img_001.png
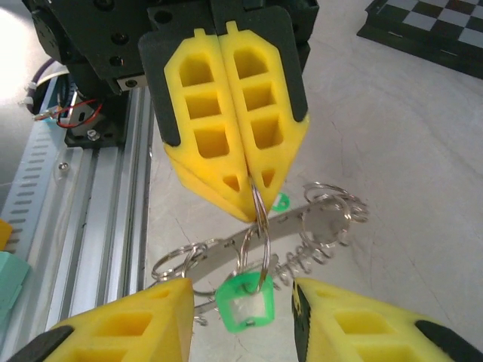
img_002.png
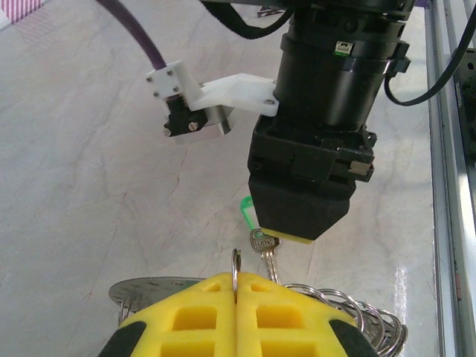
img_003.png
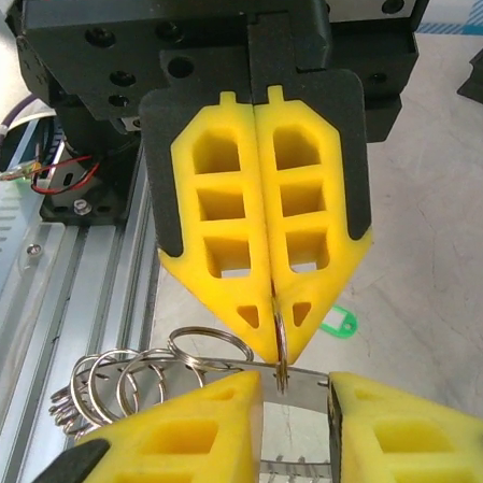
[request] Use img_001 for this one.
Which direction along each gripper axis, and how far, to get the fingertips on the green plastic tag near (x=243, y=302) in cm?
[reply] Right by 0.0 cm, down by 1.4 cm, forward by 0.9 cm
